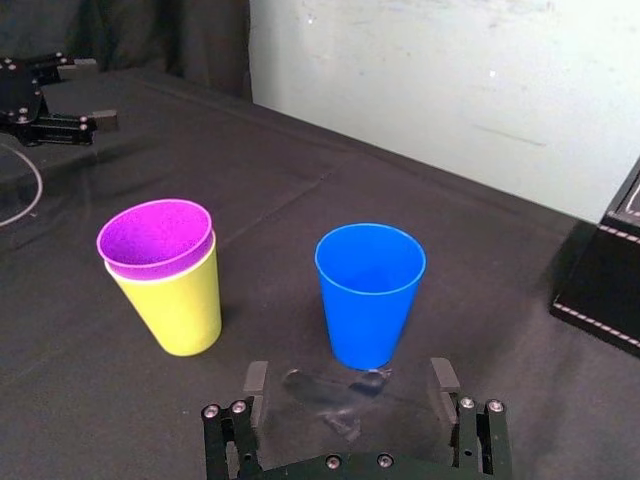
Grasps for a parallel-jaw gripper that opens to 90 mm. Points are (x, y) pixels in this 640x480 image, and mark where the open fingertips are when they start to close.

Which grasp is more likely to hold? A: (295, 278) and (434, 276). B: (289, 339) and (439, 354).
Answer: A

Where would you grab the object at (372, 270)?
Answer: [[300, 281], [435, 296]]

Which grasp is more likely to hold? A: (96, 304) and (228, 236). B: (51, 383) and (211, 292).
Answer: A

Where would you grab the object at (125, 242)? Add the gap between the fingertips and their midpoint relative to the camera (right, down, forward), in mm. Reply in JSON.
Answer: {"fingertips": [[95, 290], [233, 246]], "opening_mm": 85, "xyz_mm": [-97, 13, 245]}

